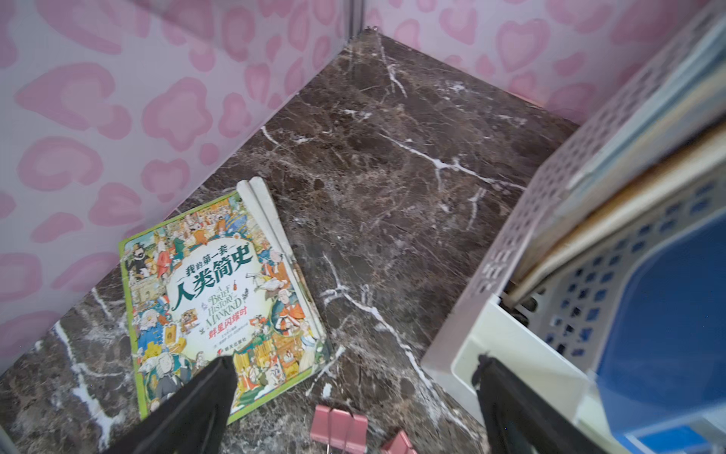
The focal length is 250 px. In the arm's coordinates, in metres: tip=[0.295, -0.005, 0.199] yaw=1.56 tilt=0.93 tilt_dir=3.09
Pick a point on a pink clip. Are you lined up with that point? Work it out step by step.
Pink clip: at (338, 426)
Where the gripper would land, going straight down: (344, 365)
Error right in the image ≈ -0.005 m
Error up in the image ≈ -0.048 m
Image right, in the arm's axes = (cos(yaw), sin(yaw)) = (cos(1.56), sin(1.56)) = (0.011, 1.000)
Image up, in the arm's axes = (-sin(yaw), cos(yaw)) = (-1.000, 0.011)
Move = error right * image right + error up * image up = -0.005 * (0.011, 1.000) + (-0.048) * (-1.000, 0.011) = (0.048, -0.006) m
Target = tip + move = (0.295, -0.005) + (0.048, -0.006) = (0.343, -0.011) m
Length of the move = sqrt(0.048^2 + (-0.006)^2) = 0.048 m
Lined up (within 0.02 m)? 0.048 >= 0.02, so no
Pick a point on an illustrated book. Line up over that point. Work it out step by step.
Illustrated book: at (220, 291)
Where the gripper would land, going straight down: (344, 365)
Error right in the image ≈ -0.142 m
Error up in the image ≈ 0.069 m
Image right, in the arm's axes = (cos(yaw), sin(yaw)) = (cos(1.56), sin(1.56)) = (0.011, 1.000)
Image up, in the arm's axes = (-sin(yaw), cos(yaw)) = (-1.000, 0.011)
Move = error right * image right + error up * image up = -0.142 * (0.011, 1.000) + 0.069 * (-1.000, 0.011) = (-0.071, -0.141) m
Target = tip + move = (0.295, -0.005) + (-0.071, -0.141) = (0.224, -0.146) m
Length of the move = sqrt((-0.071)^2 + (-0.141)^2) = 0.158 m
Lined up already (within 0.02 m)? 0.158 >= 0.02, so no
